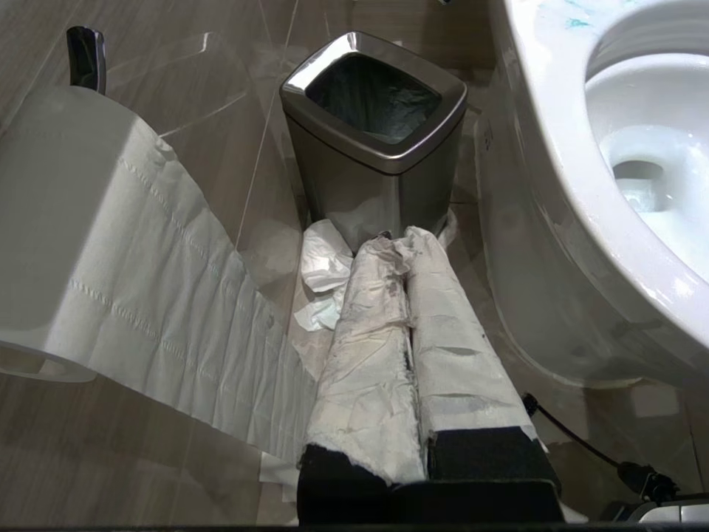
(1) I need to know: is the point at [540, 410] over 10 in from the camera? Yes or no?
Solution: Yes.
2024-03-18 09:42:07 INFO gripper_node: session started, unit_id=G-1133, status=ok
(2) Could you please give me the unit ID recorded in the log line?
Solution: G-1133
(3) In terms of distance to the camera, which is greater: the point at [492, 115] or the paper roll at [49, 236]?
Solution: The point at [492, 115].
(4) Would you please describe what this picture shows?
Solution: A gripper with paper-wrapped fingers reaches down in a bathroom, with a roll of toilet paper on the left, a metallic bin ahead and a white toilet on the right.
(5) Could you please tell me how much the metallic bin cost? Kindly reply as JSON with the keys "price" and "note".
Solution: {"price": null, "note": "The price of the bin can't be told from the photo."}
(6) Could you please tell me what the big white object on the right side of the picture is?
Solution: A toilet
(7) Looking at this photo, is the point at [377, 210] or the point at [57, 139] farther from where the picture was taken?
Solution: The point at [377, 210].
